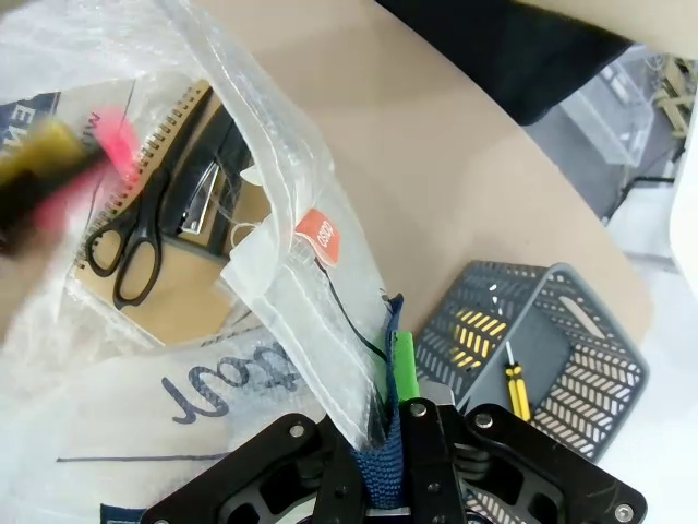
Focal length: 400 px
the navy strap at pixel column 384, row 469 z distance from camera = 84 millimetres
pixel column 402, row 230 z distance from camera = 378 millimetres
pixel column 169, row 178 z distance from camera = 285 millimetres
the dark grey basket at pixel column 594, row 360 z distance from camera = 434 millimetres
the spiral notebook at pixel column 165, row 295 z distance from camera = 298 millimetres
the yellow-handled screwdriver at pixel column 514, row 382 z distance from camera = 437 millimetres
